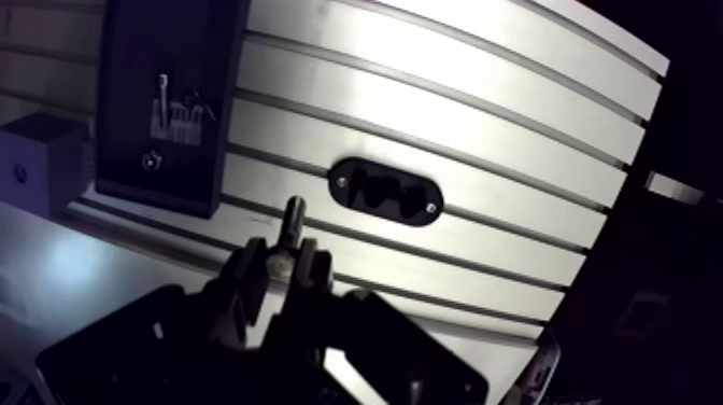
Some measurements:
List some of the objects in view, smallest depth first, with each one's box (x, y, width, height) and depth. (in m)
1. gray box: [0, 112, 88, 106]; 0.281 m
2. black rectangular tray: [96, 0, 154, 218]; 0.305 m
3. black oval mounting plate: [327, 157, 117, 69]; 0.349 m

